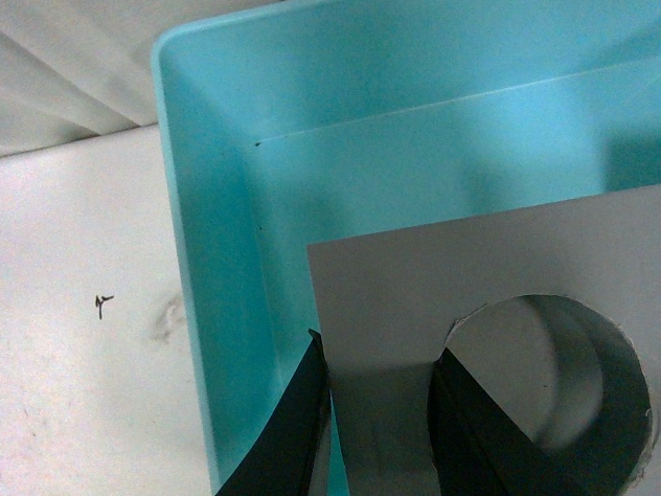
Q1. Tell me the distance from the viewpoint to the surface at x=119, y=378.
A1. Roughly 0.251 meters.

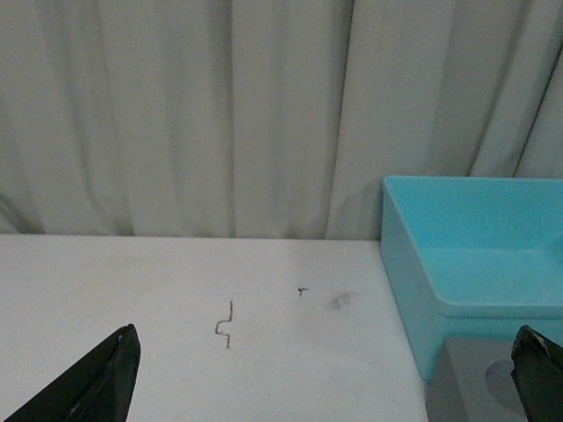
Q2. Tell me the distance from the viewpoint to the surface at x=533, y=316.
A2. Roughly 0.348 meters.

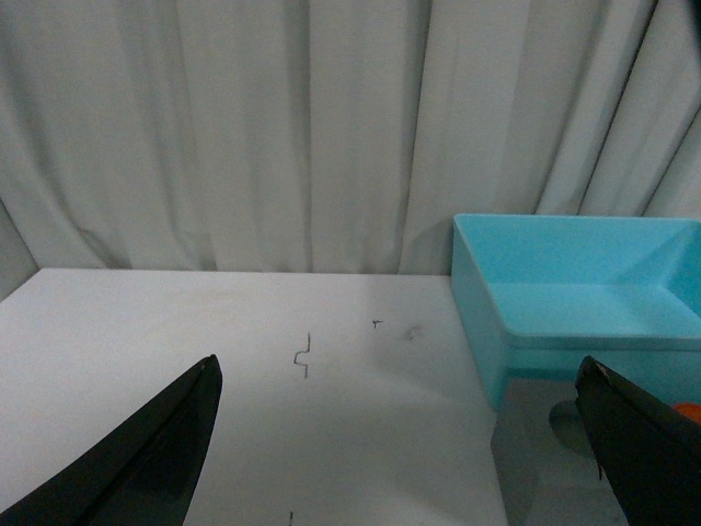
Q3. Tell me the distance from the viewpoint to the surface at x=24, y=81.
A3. Roughly 0.467 meters.

